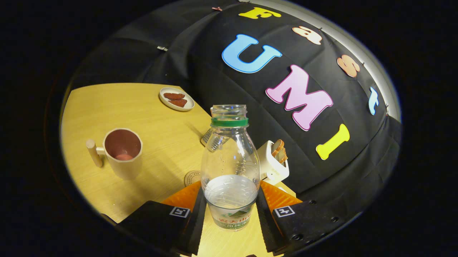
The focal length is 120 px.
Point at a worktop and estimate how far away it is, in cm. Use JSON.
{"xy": [157, 142], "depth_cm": 32.9}
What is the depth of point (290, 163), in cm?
66.0
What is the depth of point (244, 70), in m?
0.57
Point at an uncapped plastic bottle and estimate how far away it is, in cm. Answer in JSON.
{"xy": [230, 168], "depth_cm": 9.0}
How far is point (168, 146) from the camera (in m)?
0.35
